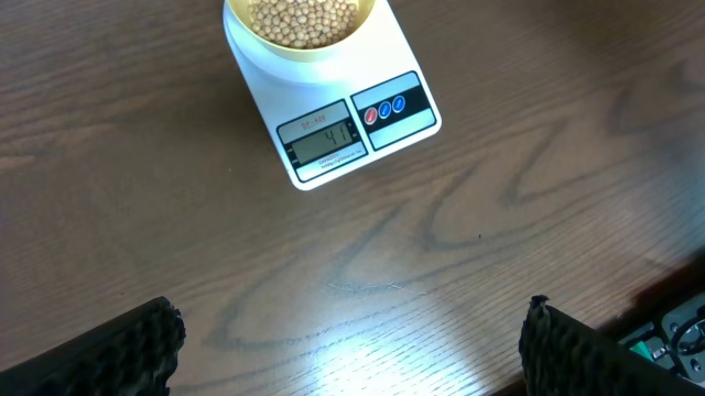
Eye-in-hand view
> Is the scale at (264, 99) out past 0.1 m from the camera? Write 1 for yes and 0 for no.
1
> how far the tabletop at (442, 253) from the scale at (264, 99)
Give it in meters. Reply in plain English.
Straight-line distance, the tabletop at (442, 253) to the scale at (264, 99): 0.215 m.
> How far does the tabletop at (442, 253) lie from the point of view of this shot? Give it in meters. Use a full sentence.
In this image, the depth of the tabletop at (442, 253) is roughly 0.340 m.
